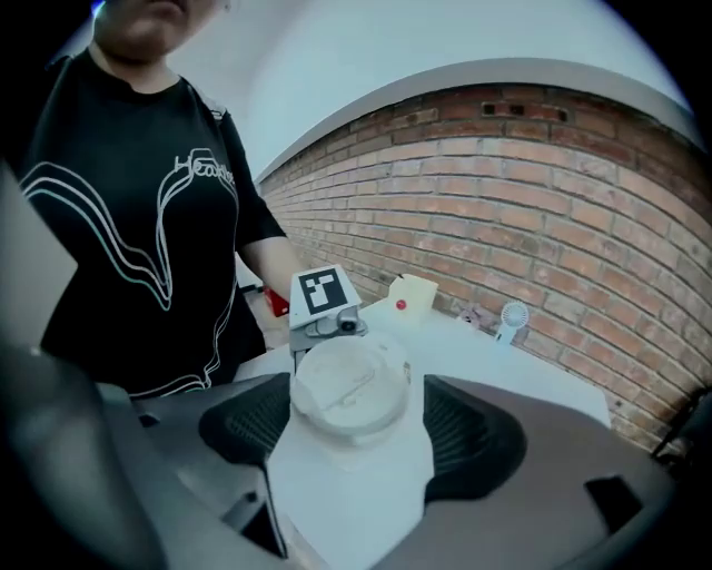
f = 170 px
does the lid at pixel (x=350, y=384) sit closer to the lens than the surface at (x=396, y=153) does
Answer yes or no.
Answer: yes
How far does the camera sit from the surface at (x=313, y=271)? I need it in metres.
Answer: approximately 0.21 metres
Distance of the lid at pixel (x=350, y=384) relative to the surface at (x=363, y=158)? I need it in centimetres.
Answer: approximately 77 centimetres
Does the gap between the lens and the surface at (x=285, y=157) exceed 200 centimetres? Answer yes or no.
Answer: no
